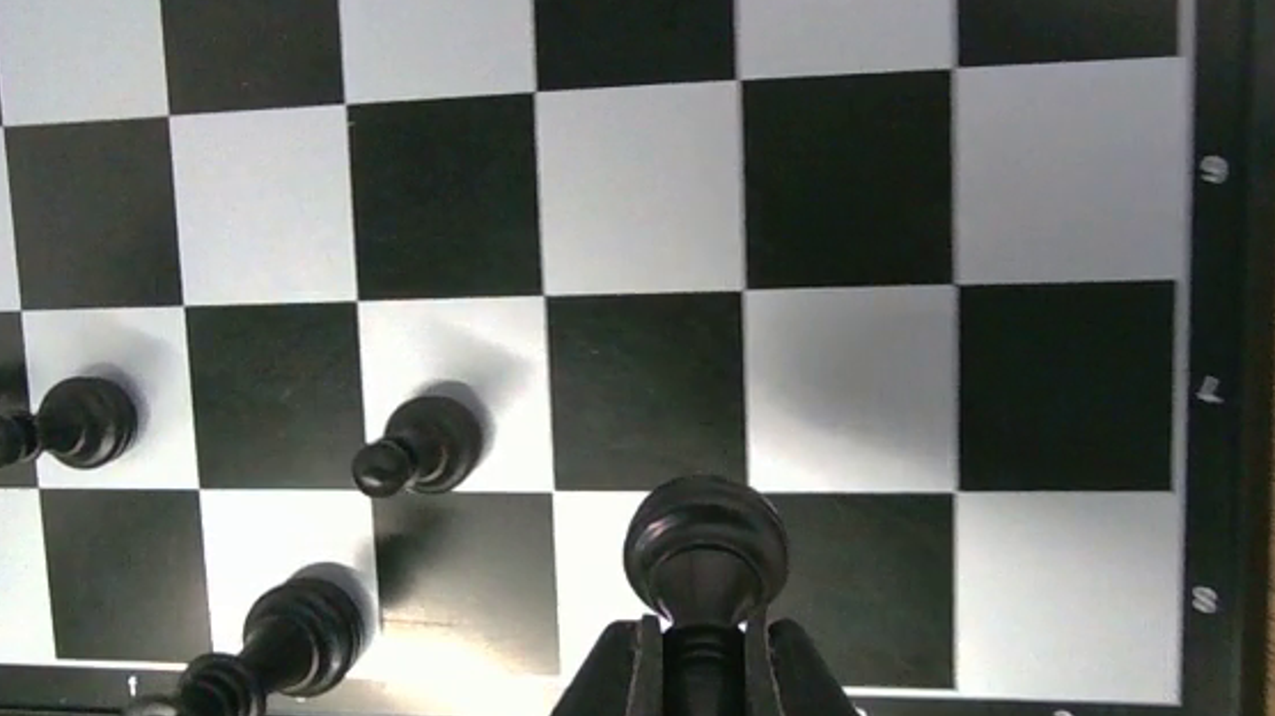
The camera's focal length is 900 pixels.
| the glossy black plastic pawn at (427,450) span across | 1.4 centimetres. |
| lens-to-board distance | 13.4 centimetres. |
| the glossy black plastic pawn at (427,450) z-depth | 13.5 centimetres. |
